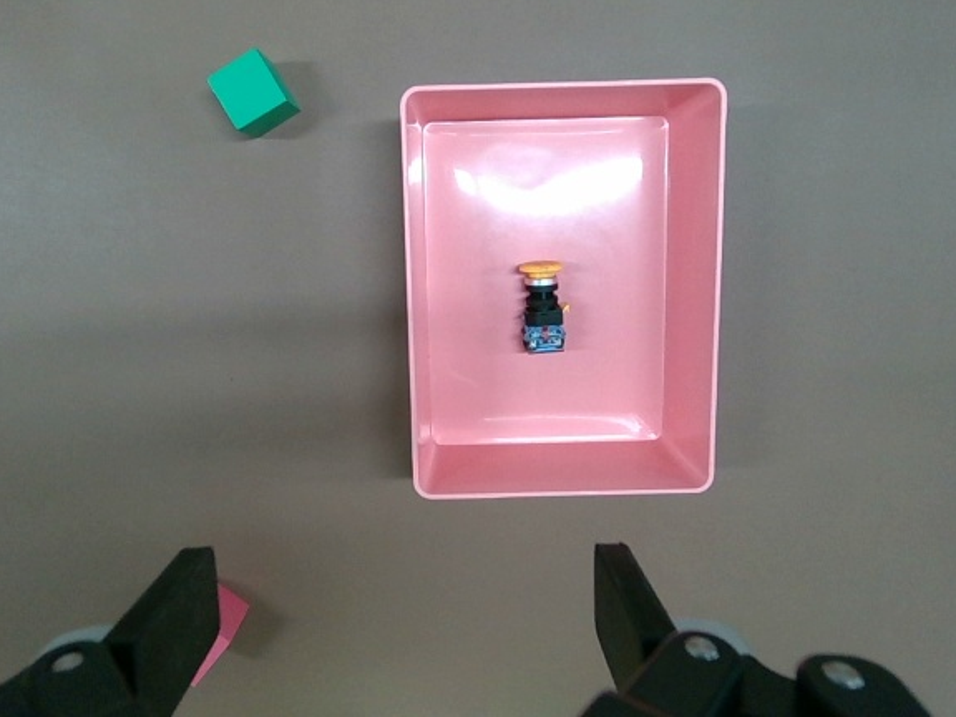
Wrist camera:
Looking at this frame, how far are the fingertips from the tray at [412, 286] (m)? Answer in a sentence.
Answer: From the end effector fingertips to the tray at [412, 286] it is 0.362 m.
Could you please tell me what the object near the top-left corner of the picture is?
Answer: A green cube-shaped block
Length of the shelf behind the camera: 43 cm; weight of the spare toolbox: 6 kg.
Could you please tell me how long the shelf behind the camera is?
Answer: The shelf behind the camera is 43 cm long.
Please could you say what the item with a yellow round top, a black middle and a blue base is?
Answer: It looks like a push-button switch.
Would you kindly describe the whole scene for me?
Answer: A pink rectangular tray sits on a plain grey surface, with a small yellow-topped push-button switch lying inside it. A green block is to the upper left of the tray, and a pink object is partly hidden behind the gripper at the lower left. Two black gripper fingers reach in from the bottom of the picture.
